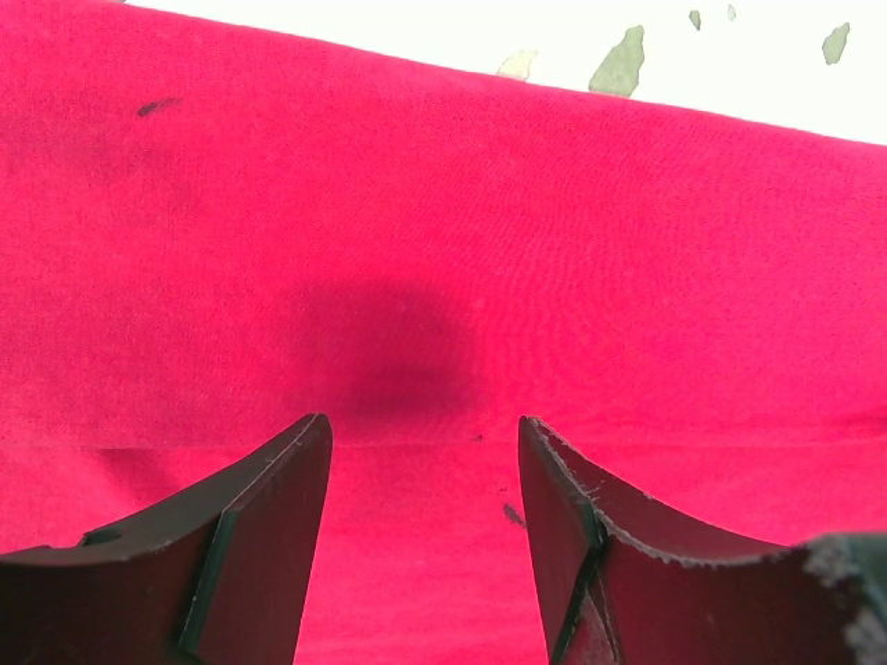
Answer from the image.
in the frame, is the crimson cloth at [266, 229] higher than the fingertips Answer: yes
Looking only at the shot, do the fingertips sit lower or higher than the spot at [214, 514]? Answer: higher
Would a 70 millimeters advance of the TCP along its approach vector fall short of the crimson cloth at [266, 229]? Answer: no
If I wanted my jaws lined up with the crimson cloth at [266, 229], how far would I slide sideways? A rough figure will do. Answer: 0.04 meters to the left
